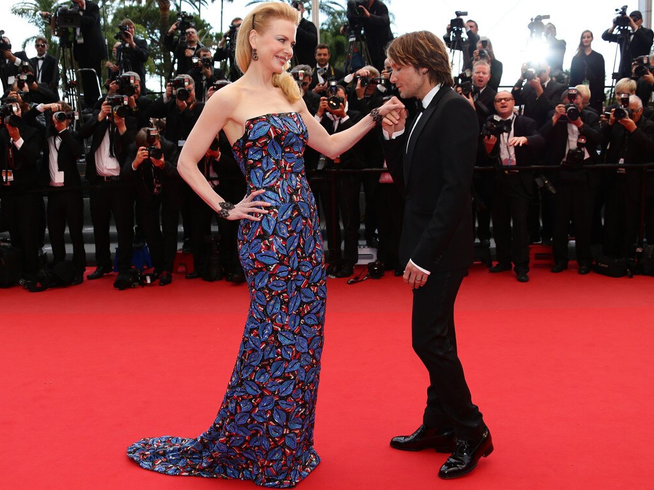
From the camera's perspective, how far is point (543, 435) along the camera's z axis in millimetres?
3240

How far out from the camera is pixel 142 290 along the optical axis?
6.73 meters

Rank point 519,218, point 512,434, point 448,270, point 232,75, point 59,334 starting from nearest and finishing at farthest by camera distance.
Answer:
point 448,270 < point 512,434 < point 59,334 < point 519,218 < point 232,75

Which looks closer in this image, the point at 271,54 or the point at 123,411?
the point at 271,54

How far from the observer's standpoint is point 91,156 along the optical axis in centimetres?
707

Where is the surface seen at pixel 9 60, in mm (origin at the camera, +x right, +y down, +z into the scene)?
(-4247, -2471, 9672)

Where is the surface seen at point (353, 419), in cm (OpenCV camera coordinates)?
(13, 85, 349)

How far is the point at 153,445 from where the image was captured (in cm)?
313

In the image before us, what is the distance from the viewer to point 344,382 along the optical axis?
4008 millimetres

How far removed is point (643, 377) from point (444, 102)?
86.7 inches

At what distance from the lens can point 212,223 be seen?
867cm

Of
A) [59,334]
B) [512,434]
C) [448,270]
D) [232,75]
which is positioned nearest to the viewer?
[448,270]

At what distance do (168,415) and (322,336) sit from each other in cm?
111

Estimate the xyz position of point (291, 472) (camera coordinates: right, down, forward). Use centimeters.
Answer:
(-14, 91, 288)

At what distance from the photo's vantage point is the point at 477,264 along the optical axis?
731cm

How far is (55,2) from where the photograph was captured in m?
22.2

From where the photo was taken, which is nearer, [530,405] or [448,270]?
[448,270]

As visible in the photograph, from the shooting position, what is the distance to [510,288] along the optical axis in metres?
6.33

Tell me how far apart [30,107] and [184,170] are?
5405mm

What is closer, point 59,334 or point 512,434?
point 512,434

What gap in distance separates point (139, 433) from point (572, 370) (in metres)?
2.39

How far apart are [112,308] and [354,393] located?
3.00 m

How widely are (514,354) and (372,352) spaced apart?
869mm
